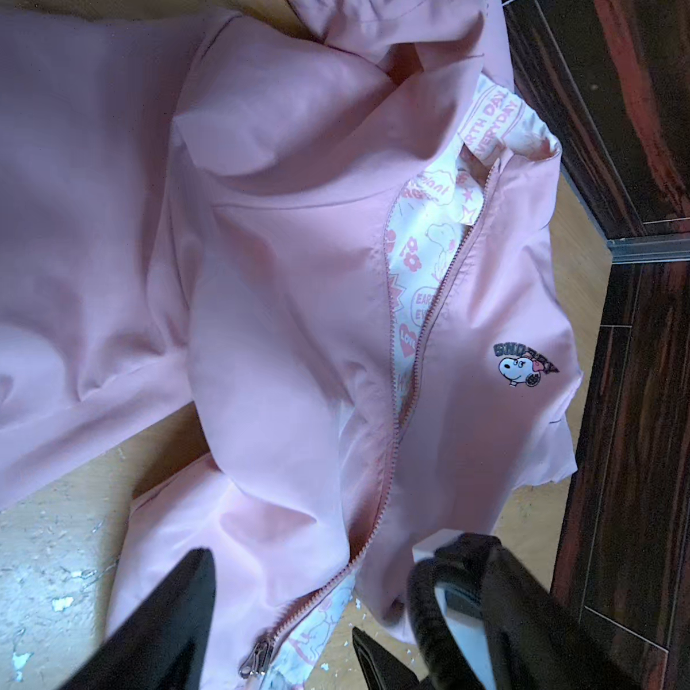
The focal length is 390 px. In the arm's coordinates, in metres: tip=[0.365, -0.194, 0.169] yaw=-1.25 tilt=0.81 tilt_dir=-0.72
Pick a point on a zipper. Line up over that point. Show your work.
Zipper: pixel (260, 667)
Where the gripper would land: (143, 433)
Error right in the picture ≈ 0.055 m
Error up in the picture ≈ -0.146 m
Picture right, in the arm's axes = (cos(yaw), sin(yaw)) = (cos(-1.25), sin(-1.25)) = (0.315, -0.949)
Picture up, in the arm's axes = (-sin(yaw), cos(yaw)) = (0.949, 0.315)
Move = error right · picture right + error up · picture up = 0.055 · (0.315, -0.949) + (-0.146) · (0.949, 0.315) = (-0.121, -0.098) m
Goal = tip + move = (0.365, -0.194) + (-0.121, -0.098) = (0.244, -0.292) m
Distance to move = √((-0.121)² + (-0.098)²) = 0.156 m
Lined up to begin with (within 0.02 m)? 0.156 ≥ 0.02, so no
